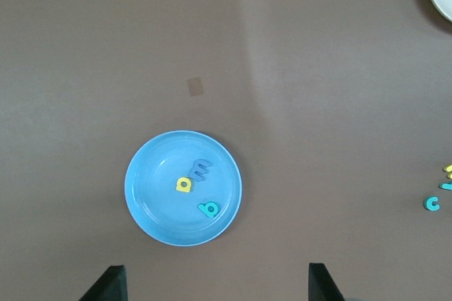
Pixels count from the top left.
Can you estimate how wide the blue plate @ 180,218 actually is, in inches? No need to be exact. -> 8in
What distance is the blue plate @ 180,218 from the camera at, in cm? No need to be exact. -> 54cm
